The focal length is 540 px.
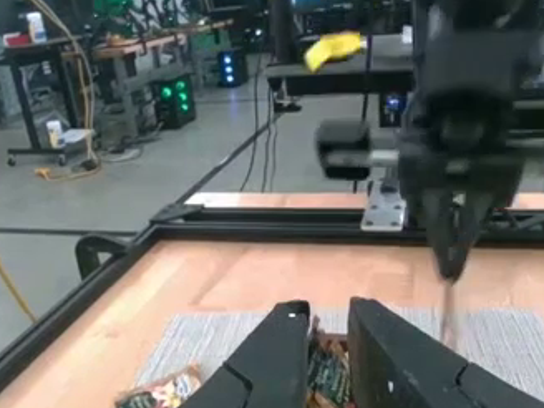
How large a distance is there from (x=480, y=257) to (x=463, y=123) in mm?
326

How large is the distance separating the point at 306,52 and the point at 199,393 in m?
1.18

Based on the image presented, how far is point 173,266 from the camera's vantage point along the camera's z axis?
0.67m

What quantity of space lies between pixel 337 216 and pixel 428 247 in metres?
0.13

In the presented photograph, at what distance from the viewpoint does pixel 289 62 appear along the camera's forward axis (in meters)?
1.19

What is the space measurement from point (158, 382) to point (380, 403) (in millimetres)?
413

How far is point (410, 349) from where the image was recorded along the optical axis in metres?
0.08

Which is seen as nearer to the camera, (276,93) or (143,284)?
(143,284)

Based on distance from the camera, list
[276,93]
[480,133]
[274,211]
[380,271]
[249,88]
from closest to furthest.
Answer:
[480,133] → [380,271] → [274,211] → [276,93] → [249,88]

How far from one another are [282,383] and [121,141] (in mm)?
5037

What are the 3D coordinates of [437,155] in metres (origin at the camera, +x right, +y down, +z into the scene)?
(0.100, -0.029, 0.326)

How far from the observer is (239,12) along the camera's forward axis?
18.261 ft

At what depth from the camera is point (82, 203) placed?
11.973 feet

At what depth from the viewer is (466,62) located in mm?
305

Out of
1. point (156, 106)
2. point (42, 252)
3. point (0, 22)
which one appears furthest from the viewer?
point (156, 106)

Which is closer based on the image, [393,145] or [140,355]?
[393,145]

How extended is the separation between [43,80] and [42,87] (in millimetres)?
61

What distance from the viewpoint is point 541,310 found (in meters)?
0.50

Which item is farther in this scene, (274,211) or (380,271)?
(274,211)

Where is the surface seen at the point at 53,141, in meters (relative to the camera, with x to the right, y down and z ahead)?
(-1.866, -0.530, 4.595)

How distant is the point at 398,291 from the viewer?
0.56m

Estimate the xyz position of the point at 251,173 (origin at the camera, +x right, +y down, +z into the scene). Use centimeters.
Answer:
(-14.0, -20.4, 363.0)

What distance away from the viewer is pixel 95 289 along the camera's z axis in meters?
0.61
